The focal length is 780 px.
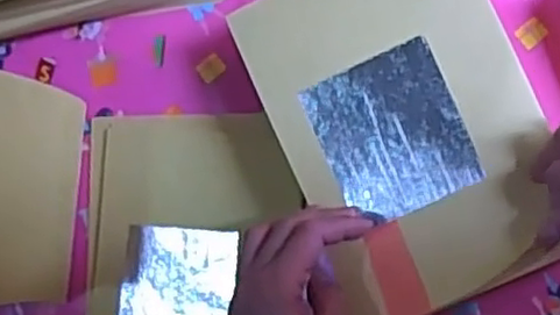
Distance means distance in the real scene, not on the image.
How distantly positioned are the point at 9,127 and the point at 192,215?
0.149 metres

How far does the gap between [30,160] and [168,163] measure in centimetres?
9.9

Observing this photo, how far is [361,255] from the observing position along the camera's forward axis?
0.492 metres

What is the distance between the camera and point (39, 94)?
57.5cm

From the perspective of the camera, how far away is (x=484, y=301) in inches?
21.74

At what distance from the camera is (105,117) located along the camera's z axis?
637mm

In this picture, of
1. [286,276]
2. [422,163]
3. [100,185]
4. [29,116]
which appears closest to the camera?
[286,276]

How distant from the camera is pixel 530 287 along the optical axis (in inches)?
21.42

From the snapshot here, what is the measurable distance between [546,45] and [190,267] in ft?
1.049

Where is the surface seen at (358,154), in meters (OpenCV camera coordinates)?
(0.051, -0.002, 0.498)

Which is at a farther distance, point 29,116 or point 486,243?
point 29,116

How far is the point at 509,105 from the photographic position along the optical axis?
18.76 inches

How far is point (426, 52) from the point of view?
48.7cm

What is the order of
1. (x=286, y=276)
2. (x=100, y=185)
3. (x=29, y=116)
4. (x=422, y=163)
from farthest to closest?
(x=100, y=185)
(x=29, y=116)
(x=422, y=163)
(x=286, y=276)

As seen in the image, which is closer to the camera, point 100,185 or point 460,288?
point 460,288

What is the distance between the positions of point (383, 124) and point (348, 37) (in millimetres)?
61

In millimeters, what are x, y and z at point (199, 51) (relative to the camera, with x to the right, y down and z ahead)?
(-63, -84, 626)

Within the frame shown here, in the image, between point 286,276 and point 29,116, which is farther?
point 29,116

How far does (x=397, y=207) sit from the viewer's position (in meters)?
0.488

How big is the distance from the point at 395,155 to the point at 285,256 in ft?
0.333

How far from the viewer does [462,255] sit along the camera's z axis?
0.471 m

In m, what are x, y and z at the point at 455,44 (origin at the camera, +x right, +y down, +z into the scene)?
(0.112, -0.072, 0.486)

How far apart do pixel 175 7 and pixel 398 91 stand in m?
0.232
